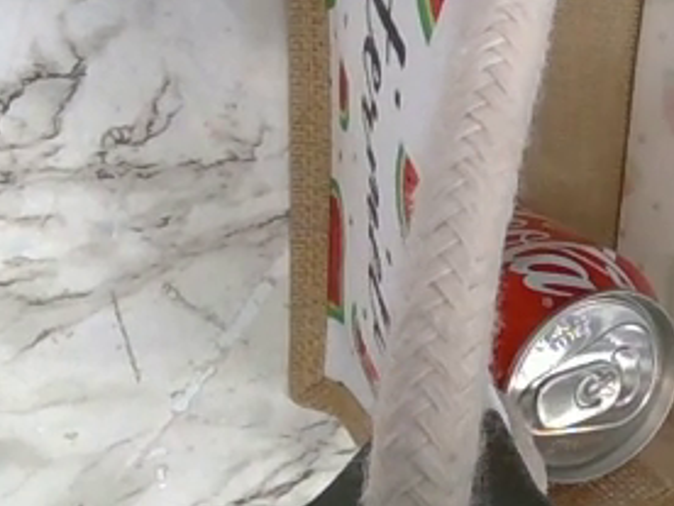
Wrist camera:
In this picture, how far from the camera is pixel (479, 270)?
That's 79 mm.

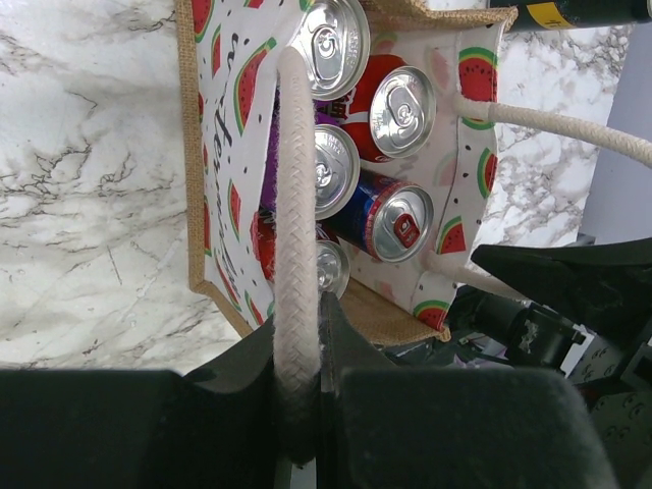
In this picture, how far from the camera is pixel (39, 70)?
That's 228 mm.

